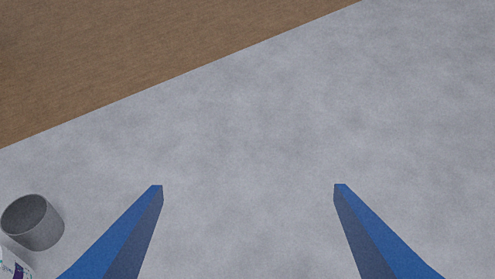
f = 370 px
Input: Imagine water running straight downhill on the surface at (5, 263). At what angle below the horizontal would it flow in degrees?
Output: 90 deg
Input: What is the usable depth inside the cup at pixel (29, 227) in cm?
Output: 5 centimetres
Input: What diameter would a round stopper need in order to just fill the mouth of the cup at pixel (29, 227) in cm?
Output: 6 centimetres
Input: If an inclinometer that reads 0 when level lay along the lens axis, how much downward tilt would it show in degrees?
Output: 50 deg
